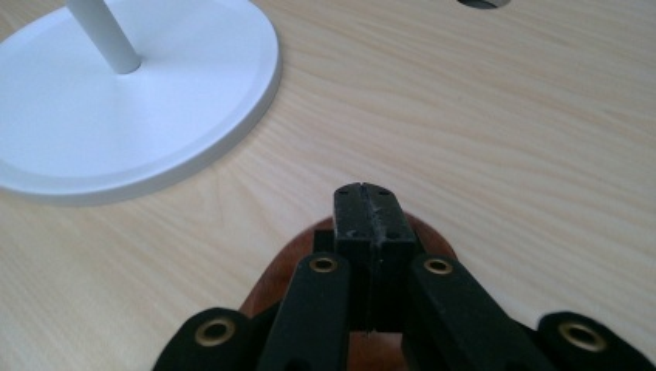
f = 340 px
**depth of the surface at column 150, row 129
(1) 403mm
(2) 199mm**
2

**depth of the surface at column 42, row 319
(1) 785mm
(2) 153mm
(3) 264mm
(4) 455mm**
2

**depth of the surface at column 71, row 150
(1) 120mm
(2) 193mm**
2

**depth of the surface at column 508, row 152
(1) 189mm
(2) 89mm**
1

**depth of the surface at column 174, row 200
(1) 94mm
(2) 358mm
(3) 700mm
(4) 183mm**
4

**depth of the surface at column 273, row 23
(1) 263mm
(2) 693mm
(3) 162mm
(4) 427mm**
1

